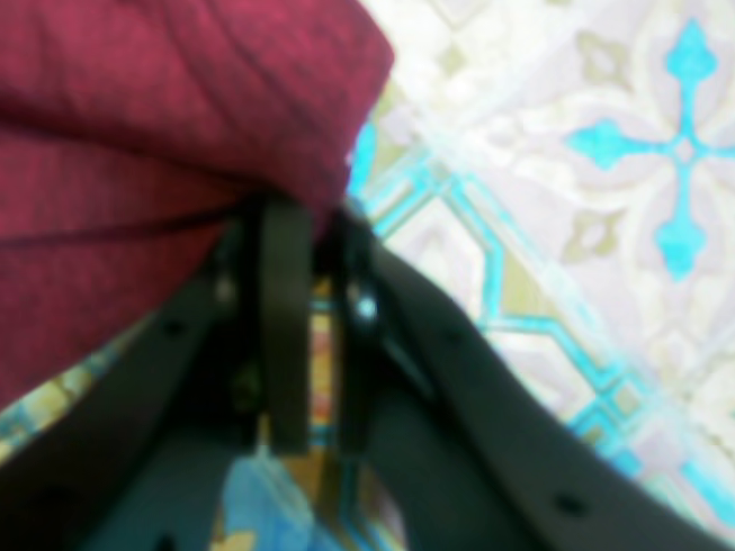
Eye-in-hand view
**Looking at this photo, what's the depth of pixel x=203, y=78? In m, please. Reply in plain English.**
The scene depth at pixel x=203, y=78 is 0.136 metres.

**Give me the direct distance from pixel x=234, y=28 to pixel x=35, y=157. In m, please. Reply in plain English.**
Straight-line distance, pixel x=234, y=28 to pixel x=35, y=157: 0.055 metres.

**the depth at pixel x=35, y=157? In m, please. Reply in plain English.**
Pixel x=35, y=157 sits 0.136 metres from the camera.

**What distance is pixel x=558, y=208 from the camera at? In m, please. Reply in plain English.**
Pixel x=558, y=208 has a depth from the camera of 0.163 metres.

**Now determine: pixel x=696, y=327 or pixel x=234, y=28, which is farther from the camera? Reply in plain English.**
Depth comparison of pixel x=696, y=327 and pixel x=234, y=28: the farther is pixel x=696, y=327.

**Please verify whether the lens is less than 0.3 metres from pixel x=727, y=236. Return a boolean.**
true

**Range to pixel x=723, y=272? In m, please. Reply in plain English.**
In camera coordinates, pixel x=723, y=272 has a depth of 0.165 metres.

